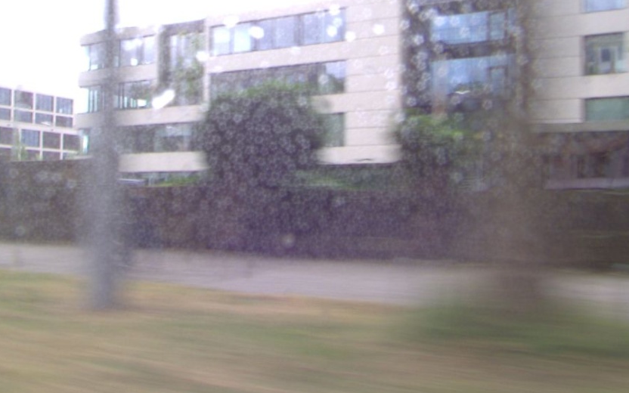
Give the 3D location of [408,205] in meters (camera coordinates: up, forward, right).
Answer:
(-0.17, 15.93, 1.96)

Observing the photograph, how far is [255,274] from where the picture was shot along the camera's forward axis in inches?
529

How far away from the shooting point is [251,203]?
58.2 ft

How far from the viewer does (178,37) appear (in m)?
62.0

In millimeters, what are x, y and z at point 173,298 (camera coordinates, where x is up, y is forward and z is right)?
(-1373, 10294, -1988)

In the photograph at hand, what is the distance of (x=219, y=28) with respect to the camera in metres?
60.6

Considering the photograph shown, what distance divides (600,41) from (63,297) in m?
45.0

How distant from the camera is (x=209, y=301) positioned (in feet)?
32.9

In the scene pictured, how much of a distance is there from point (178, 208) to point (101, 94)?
10.3 metres

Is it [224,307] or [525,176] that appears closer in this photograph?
[525,176]

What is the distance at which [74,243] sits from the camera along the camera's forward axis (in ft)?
66.6

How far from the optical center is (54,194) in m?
21.2

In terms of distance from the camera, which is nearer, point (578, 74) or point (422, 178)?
point (422, 178)

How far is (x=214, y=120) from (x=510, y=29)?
12636 millimetres

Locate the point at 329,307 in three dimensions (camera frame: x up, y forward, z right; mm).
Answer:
(-1396, 9753, 181)

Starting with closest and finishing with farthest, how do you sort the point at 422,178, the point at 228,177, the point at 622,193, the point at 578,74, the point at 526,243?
the point at 526,243 → the point at 622,193 → the point at 422,178 → the point at 228,177 → the point at 578,74

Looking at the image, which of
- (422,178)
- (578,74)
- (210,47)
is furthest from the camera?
(210,47)

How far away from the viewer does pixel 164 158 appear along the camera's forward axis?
62.6 m

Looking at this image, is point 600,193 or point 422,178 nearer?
point 600,193

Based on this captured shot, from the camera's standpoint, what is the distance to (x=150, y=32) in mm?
63690

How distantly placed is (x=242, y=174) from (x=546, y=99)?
478 inches

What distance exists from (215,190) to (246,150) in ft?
4.84

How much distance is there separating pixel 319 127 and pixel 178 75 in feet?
153
